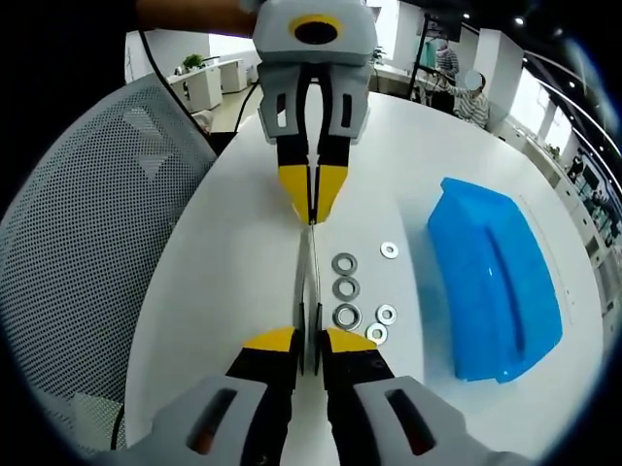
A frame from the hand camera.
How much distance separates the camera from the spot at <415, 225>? About 18.3 cm
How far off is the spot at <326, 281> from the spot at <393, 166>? About 18.6 cm
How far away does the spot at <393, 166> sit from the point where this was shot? About 24.4 cm
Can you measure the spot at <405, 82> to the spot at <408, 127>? About 179.0 cm
